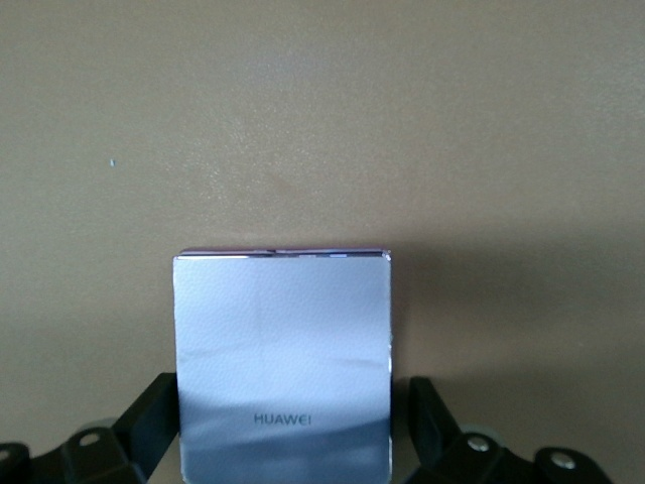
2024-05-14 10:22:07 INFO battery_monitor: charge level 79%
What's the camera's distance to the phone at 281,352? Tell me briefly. About 5.1 inches.
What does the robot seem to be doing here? It seems to be gripping or picking up the item between its fingers.
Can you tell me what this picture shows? A pale, leather-textured square item marked HUAWEI sits between two black gripper fingers against a plain beige-grey surface.
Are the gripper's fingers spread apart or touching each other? Spread apart, with an item between them
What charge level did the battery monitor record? The battery monitor recorded a charge level of 79%.
